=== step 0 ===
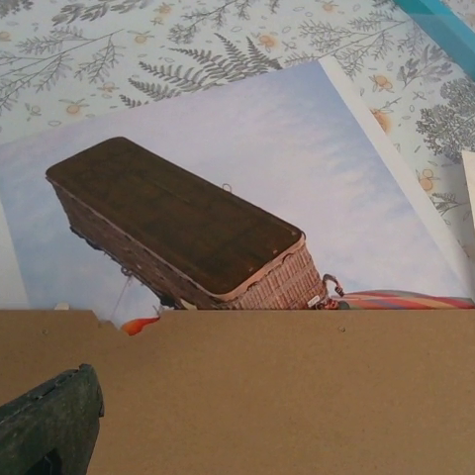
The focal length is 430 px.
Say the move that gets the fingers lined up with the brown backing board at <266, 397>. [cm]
Left 1.8cm, down 12.0cm.

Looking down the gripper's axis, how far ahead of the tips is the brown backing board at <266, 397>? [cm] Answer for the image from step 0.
11.6cm.

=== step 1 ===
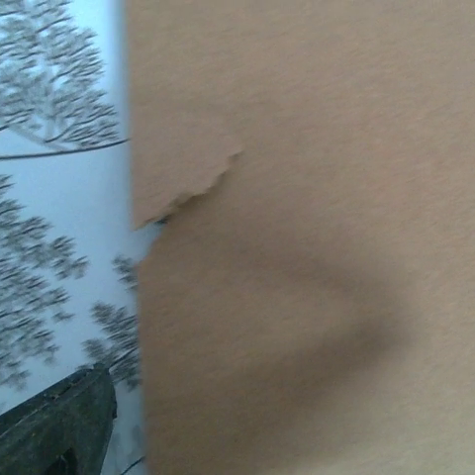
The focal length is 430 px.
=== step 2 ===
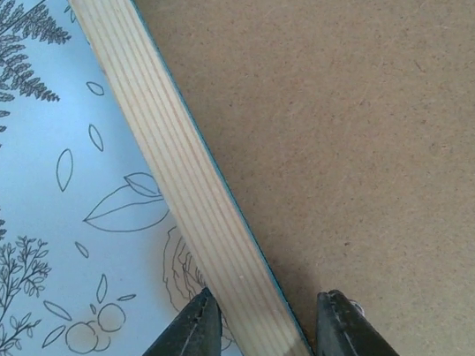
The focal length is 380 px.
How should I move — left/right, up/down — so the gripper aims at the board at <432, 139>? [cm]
Right 4.7cm, up 3.5cm.

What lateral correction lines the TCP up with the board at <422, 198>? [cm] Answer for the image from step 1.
Right 3.6cm.

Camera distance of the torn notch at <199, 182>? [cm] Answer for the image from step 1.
10.8cm.

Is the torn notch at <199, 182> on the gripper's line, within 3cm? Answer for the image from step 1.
No.

